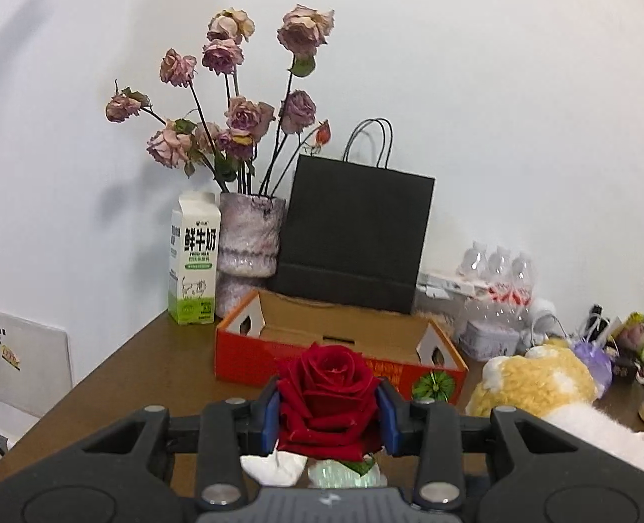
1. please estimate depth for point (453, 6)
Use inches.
27.4 inches.
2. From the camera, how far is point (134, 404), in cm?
36.7 centimeters.
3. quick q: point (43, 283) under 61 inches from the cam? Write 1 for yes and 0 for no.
1
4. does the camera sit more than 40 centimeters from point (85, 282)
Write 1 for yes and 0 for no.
1
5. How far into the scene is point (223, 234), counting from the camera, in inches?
25.9 inches.
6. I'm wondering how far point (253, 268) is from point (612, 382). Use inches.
31.9 inches.
